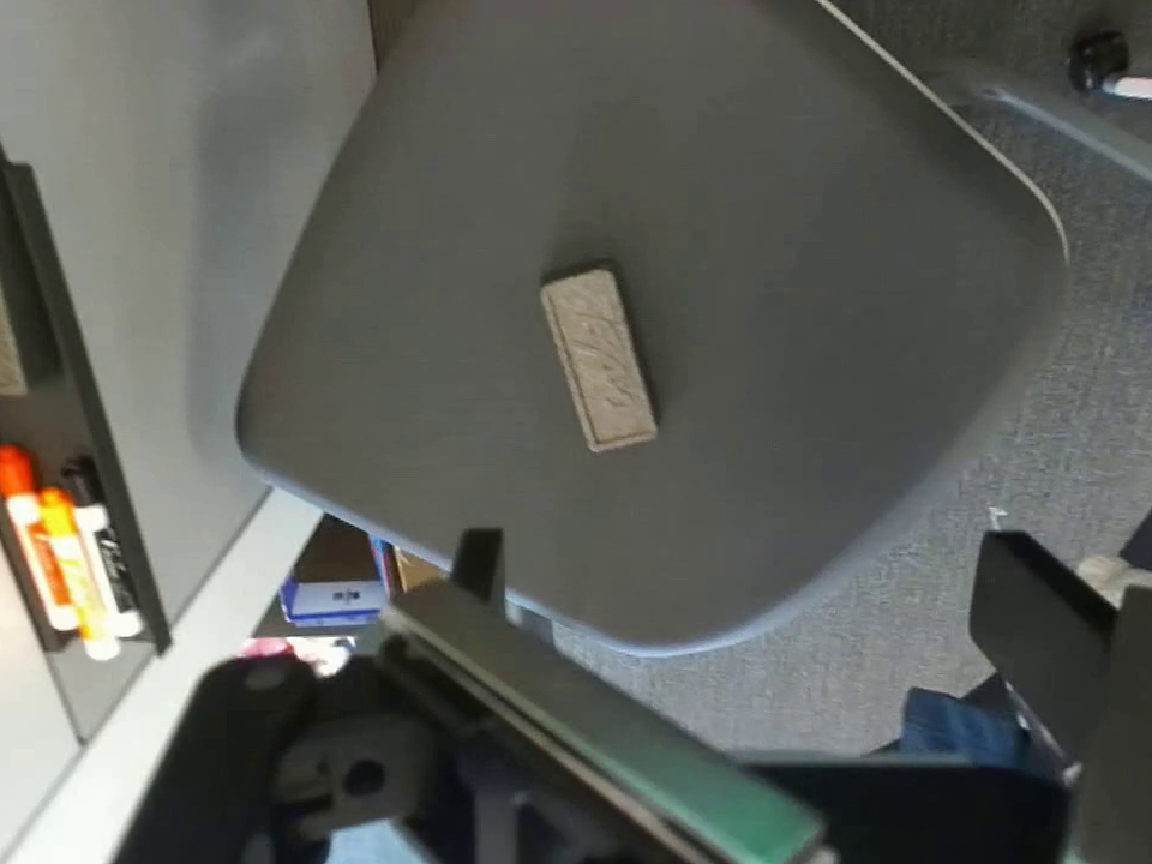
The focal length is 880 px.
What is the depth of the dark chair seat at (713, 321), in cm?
58.7
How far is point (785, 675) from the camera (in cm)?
185.6
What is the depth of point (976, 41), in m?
1.224
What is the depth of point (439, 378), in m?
0.624
